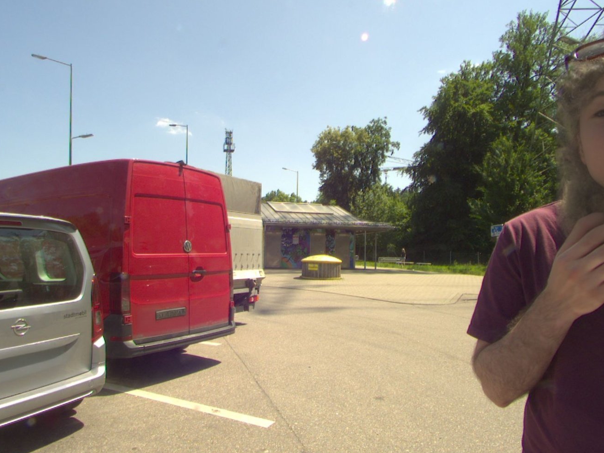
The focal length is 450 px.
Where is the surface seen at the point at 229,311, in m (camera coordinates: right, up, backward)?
(-0.98, -1.12, -6.07)

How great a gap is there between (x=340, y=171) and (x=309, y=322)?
57.3m

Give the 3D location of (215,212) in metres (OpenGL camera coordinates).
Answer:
(-1.15, 0.18, -5.96)

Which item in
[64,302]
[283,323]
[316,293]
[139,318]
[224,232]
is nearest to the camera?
[64,302]

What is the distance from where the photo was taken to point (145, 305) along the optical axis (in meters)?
4.86

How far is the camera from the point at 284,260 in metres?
29.4

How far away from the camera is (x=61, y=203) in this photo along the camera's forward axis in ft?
17.7

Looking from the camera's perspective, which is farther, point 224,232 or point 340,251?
point 340,251

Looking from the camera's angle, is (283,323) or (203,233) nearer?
(203,233)

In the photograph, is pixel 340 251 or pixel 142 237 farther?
pixel 340 251

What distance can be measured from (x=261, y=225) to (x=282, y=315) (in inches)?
91.6

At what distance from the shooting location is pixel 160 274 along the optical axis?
5.05 meters

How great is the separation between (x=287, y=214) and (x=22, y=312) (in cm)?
2673

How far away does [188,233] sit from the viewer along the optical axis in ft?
17.9

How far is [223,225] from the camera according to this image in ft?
19.9

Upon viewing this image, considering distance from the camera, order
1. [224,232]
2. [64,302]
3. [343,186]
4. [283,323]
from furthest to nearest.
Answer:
[343,186] → [283,323] → [224,232] → [64,302]

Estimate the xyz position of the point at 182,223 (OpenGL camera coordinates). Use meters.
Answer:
(-1.46, 0.04, -5.39)

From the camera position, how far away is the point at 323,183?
66.4 metres

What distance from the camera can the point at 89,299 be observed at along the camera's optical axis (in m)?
3.75

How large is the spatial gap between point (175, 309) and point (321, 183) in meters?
60.6

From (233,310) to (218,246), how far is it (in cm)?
87

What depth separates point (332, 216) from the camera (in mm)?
31015

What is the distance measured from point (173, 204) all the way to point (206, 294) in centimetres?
117
